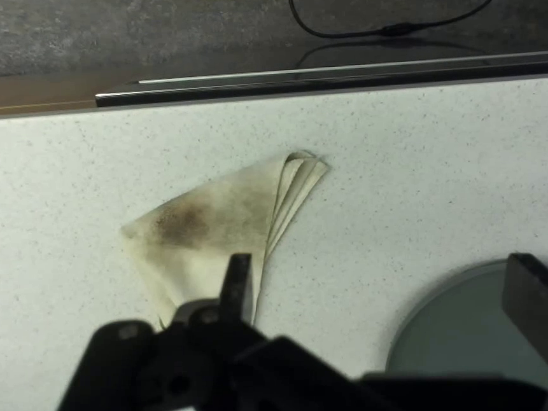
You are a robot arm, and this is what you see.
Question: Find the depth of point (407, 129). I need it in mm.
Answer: Its depth is about 423 mm.

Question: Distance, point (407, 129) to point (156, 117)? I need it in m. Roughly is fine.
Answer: Estimated: 0.23 m.

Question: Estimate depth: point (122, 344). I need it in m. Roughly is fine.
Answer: Somewhere near 0.10 m.

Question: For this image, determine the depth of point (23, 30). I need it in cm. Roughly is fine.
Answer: It's roughly 123 cm from the lens.

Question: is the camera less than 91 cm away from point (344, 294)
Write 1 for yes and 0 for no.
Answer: 1

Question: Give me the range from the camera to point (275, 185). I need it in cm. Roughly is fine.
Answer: Somewhere near 41 cm.

